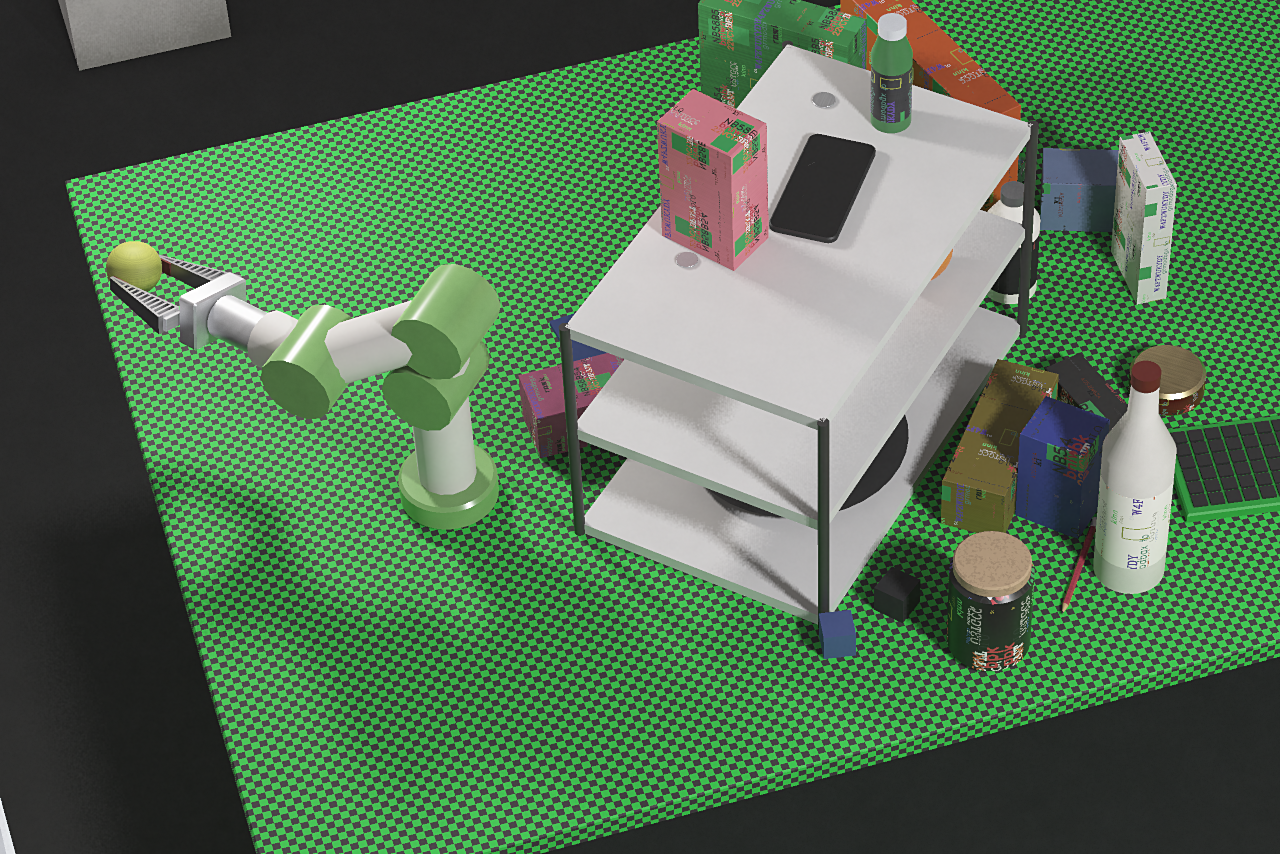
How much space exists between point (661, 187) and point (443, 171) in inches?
25.97

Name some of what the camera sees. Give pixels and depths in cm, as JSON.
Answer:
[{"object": "box", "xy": [1060, 467], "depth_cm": 384.4}, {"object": "block", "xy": [897, 594], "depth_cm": 381.8}]

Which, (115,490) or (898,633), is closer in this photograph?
(898,633)

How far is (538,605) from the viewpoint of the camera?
387.4 centimetres

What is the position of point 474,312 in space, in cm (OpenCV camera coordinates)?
(-17.2, -11.9, 375.8)

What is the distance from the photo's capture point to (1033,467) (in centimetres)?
386.7

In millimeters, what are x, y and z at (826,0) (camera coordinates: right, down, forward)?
(286, -654, 5540)

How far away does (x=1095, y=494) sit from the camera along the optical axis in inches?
153.84

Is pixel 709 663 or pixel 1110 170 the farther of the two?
pixel 1110 170

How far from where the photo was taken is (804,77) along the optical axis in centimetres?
397.0

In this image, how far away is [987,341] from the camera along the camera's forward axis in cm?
410.1

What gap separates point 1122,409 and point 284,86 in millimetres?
1877

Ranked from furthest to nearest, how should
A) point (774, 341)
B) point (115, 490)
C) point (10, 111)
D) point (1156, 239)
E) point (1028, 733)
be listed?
point (10, 111)
point (115, 490)
point (1028, 733)
point (1156, 239)
point (774, 341)

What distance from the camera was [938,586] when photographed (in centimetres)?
387.1

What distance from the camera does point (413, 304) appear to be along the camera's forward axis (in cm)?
375.5

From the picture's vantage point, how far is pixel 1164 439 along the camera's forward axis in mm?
3715

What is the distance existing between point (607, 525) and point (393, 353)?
32.9cm

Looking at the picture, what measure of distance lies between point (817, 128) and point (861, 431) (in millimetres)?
347
